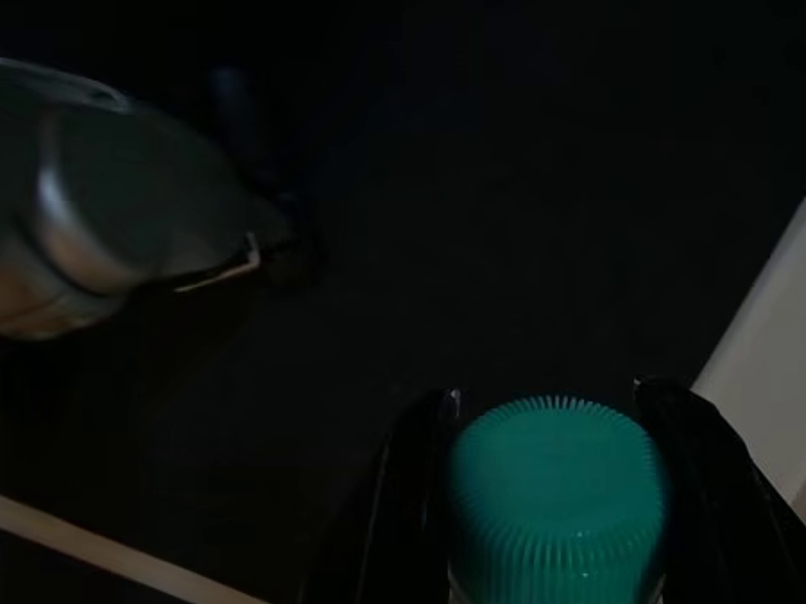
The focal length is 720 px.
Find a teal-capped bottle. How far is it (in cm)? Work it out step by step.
Location: (557, 479)
Opposite edges: (448, 556), (661, 556)
Apparent size = 661 − 448 = 213 px
Actual size ≈ 2.4 cm
Depth = focal length × actual size / apparent size = 720 × 2.4 / 213 = 8.1 cm
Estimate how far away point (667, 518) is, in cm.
8.4
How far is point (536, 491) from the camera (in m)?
0.078
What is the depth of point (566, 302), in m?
0.668
